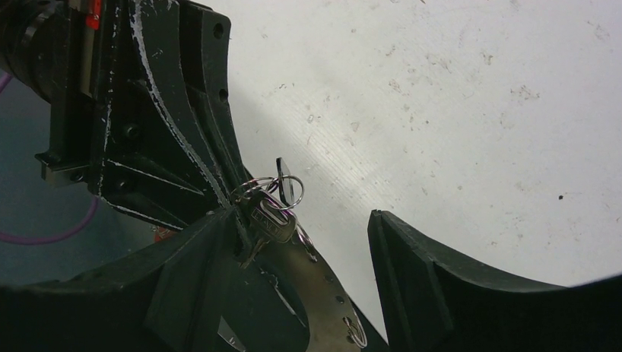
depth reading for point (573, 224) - 40.3 cm.
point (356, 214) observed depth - 41.5 cm.
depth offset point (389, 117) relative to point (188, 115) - 29.1 cm.
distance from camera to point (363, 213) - 41.5 cm.
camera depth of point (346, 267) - 40.4 cm.
